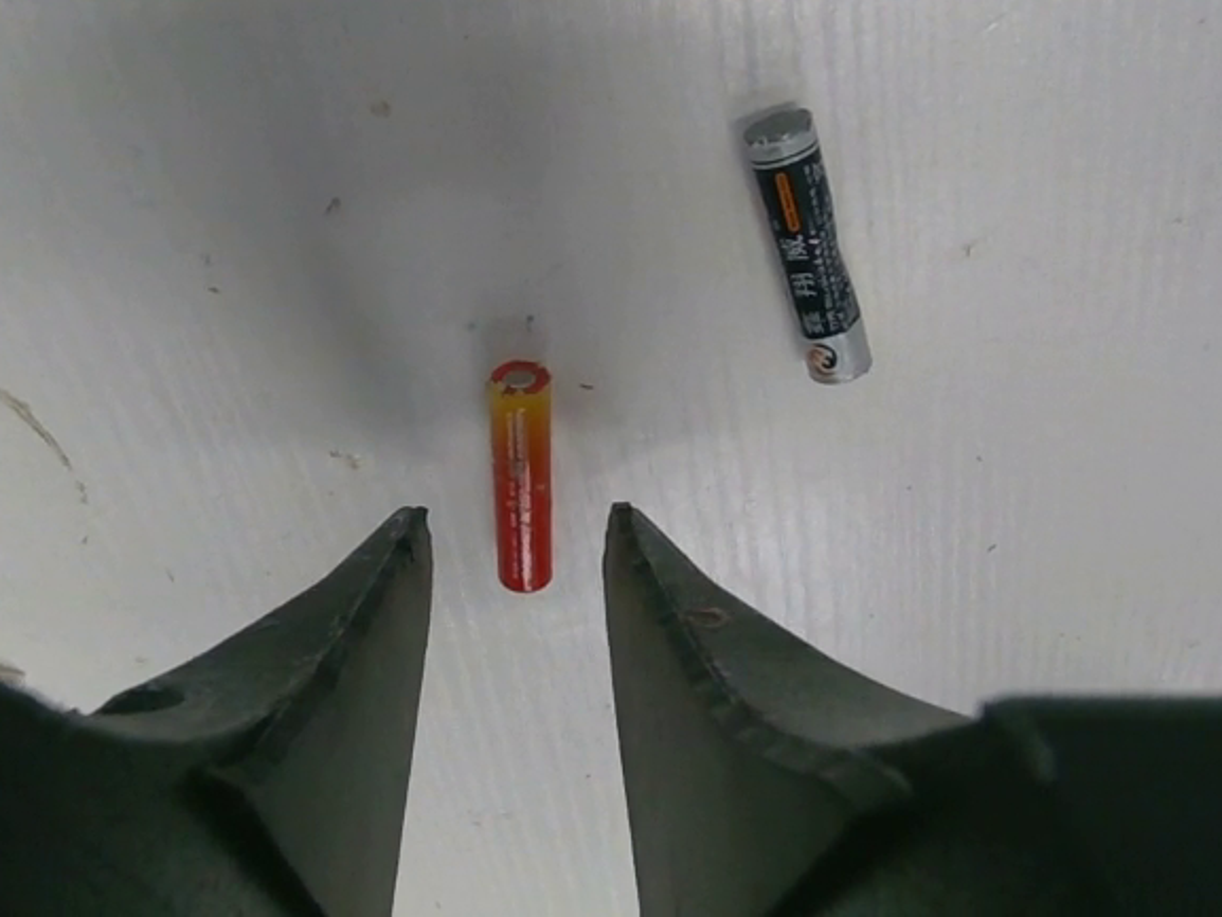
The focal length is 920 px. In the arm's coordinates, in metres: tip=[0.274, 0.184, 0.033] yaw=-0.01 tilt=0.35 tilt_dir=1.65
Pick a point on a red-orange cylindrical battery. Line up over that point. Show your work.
Red-orange cylindrical battery: at (517, 378)
Where the gripper would land: (523, 487)
Error right in the image ≈ -0.001 m
Error up in the image ≈ 0.020 m
Image right, in the arm's axes = (cos(yaw), sin(yaw)) = (cos(-0.01), sin(-0.01)) = (1.000, -0.010)
Image up, in the arm's axes = (-sin(yaw), cos(yaw)) = (0.010, 1.000)
Move = error right × image right + error up × image up = -0.001 × (1.000, -0.010) + 0.020 × (0.010, 1.000) = (-0.001, 0.020) m
New position = tip + move = (0.274, 0.184) + (-0.001, 0.020) = (0.273, 0.204) m
Distance to move = √((-0.001)² + 0.020²) = 0.02002 m
Lined up to begin with (within 0.02 m)? 0.02002 ≥ 0.02, so no
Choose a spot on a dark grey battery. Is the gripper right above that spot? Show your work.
Dark grey battery: at (780, 134)
Where the gripper would land: (523, 487)
Error right in the image ≈ 0.036 m
Error up in the image ≈ 0.060 m
Image right, in the arm's axes = (cos(yaw), sin(yaw)) = (cos(-0.01), sin(-0.01)) = (1.000, -0.010)
Image up, in the arm's axes = (-sin(yaw), cos(yaw)) = (0.010, 1.000)
Move = error right × image right + error up × image up = 0.036 × (1.000, -0.010) + 0.060 × (0.010, 1.000) = (0.037, 0.060) m
New position = tip + move = (0.274, 0.184) + (0.037, 0.060) = (0.311, 0.244) m
Distance to move = √(0.037² + 0.060²) = 0.070 m
Lined up (within 0.02 m)? 0.070 ≥ 0.02, so no
